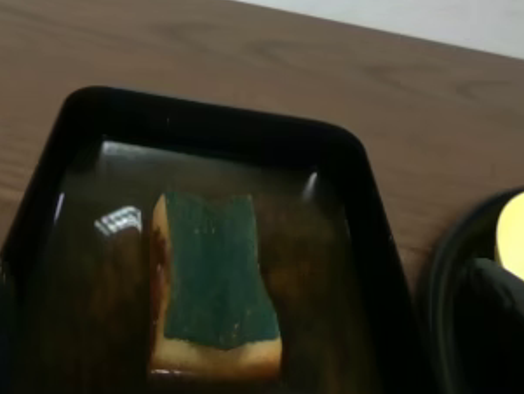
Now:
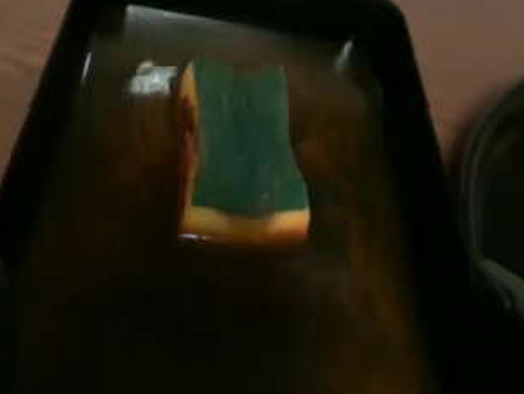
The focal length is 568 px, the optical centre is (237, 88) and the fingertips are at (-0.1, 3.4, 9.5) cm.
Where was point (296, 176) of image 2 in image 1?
[267, 306]
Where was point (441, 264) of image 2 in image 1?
[415, 393]
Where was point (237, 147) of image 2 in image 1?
[208, 277]
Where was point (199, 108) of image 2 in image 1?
[170, 240]
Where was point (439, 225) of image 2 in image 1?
[410, 352]
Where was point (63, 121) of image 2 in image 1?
[35, 256]
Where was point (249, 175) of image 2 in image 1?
[221, 305]
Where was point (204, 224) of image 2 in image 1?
[176, 357]
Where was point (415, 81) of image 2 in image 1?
[378, 208]
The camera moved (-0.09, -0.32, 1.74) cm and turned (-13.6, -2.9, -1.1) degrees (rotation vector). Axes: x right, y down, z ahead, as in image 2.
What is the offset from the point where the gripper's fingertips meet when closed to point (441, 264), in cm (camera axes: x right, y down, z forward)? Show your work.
Same point in image 1: (415, 393)
Lens distortion: small, but there's too little parallax to triangulate reliably
Estimated depth ≈ 25.2 cm
Right of the camera = (x - centre x) × depth / focal length = (441 - 237) × 25.2 / 568 = 9.1 cm
Down from the camera = (y - centre y) × depth / focal length = (264 - 88) × 25.2 / 568 = 7.8 cm
From the fingertips = (right, down, depth) - fingertips = (9.1, 7.8, 25.2) - (-0.1, 3.4, 9.5) = (9.2, 4.4, 15.7) cm
Is that point where the fingertips would close? no
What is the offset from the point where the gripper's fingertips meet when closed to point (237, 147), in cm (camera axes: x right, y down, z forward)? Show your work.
Same point in image 1: (208, 277)
Lens distortion: small, but there's too little parallax to triangulate reliably
Estimated depth ≈ 25.8 cm
Right of the camera = (x - centre x) × depth / focal length = (237 - 237) × 25.8 / 568 = 0.0 cm
Down from the camera = (y - centre y) × depth / focal length = (147 - 88) × 25.8 / 568 = 2.7 cm
From the fingertips = (right, down, depth) - fingertips = (0.0, 2.7, 25.8) - (-0.1, 3.4, 9.5) = (0.1, -0.7, 16.3) cm
Is that point where the fingertips would close? no
